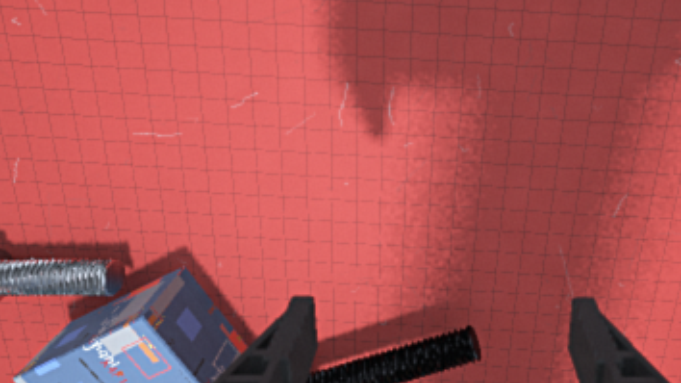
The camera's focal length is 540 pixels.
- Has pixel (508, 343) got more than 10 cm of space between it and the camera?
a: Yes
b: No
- a
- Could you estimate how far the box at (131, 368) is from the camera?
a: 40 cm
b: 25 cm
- b
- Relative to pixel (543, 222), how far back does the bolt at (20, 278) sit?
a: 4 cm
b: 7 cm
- a
